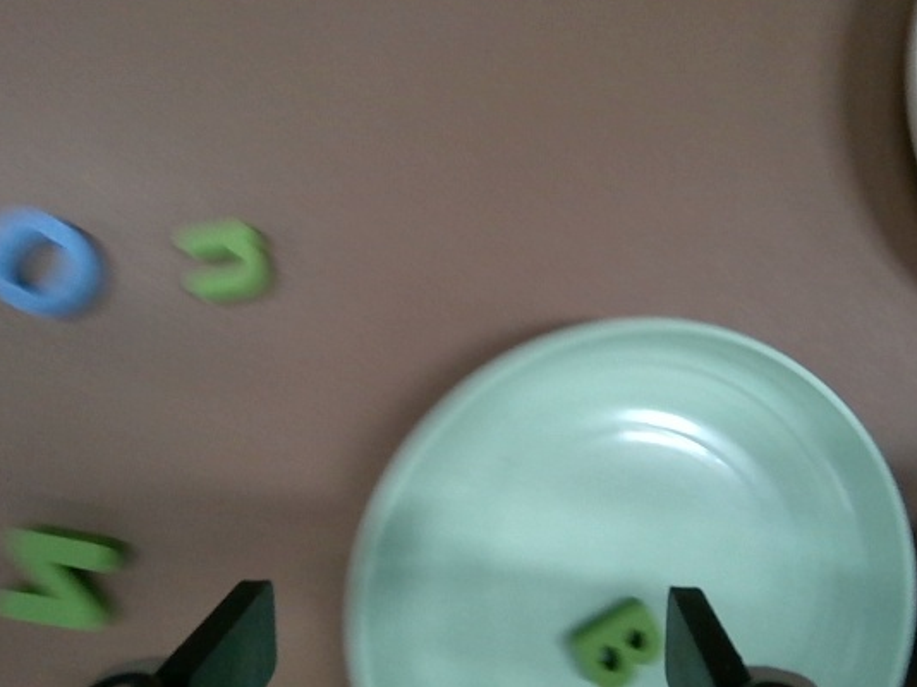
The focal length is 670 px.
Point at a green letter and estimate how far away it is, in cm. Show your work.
Pixel: (615, 641)
Endpoints: (579, 670), (654, 622)
Size in the image = sqrt((654 - 579)**2 + (670 - 622)**2) = 89 px
Actual size ~ 3.2 cm
Distance from the camera = focal length * actual size / size in the image = 670 * 3.2 / 89 = 24.1 cm
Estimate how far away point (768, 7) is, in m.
0.248
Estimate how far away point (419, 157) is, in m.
0.232
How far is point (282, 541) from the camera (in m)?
0.230
